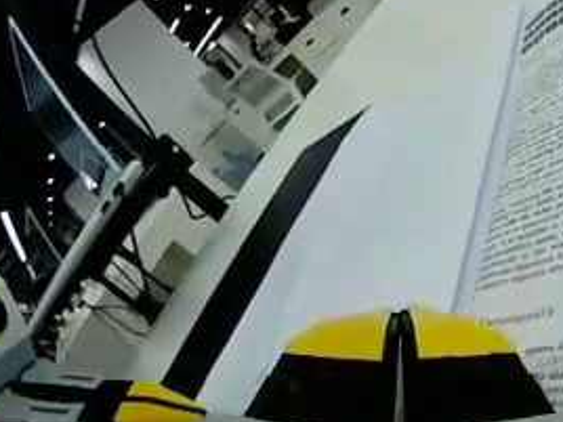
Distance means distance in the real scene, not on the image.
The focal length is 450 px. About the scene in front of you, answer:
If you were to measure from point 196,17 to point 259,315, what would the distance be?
5.672 m

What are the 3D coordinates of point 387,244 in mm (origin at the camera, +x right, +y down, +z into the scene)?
(45, 15, 189)

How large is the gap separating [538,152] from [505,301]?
60 mm

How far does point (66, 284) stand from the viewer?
1.519 ft

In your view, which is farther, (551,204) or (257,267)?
(257,267)

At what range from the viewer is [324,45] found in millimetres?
2689

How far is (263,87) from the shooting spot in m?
3.312

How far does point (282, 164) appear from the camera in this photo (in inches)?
20.64

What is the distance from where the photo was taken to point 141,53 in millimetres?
4598

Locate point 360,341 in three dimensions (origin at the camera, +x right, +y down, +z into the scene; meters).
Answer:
(0.016, 0.030, 0.096)

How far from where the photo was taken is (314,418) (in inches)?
2.84

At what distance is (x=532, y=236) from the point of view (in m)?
0.114

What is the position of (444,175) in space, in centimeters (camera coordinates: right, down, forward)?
(7.1, -1.5, 18.4)

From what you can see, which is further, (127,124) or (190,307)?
(127,124)

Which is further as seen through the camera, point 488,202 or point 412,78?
point 412,78

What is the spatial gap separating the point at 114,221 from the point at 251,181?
210 millimetres

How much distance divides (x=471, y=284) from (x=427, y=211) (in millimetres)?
56

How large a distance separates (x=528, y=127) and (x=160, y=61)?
195.74 inches

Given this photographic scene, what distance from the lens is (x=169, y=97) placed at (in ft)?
14.888

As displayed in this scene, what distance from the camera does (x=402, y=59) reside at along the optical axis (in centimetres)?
41.1

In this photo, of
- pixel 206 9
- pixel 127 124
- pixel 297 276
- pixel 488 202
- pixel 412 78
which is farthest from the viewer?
pixel 206 9

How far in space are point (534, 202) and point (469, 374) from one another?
2.80 inches

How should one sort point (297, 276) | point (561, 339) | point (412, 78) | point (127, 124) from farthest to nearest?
point (127, 124) > point (412, 78) > point (297, 276) > point (561, 339)
